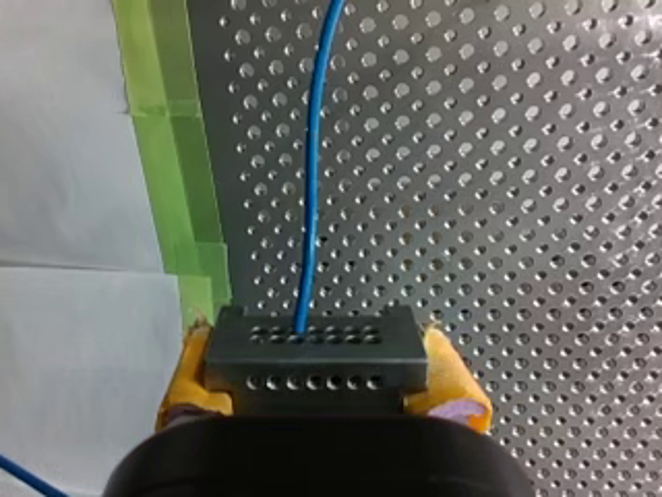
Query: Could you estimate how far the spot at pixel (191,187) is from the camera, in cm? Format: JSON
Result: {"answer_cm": 44.3}
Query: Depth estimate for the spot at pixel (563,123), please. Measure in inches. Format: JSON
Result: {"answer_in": 15.7}
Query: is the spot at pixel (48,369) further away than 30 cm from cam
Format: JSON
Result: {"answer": true}
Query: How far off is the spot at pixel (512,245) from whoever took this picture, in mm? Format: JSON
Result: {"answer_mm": 432}
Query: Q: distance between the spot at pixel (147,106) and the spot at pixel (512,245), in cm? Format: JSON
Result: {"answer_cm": 26.6}
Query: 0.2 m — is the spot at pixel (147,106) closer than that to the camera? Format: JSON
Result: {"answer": false}
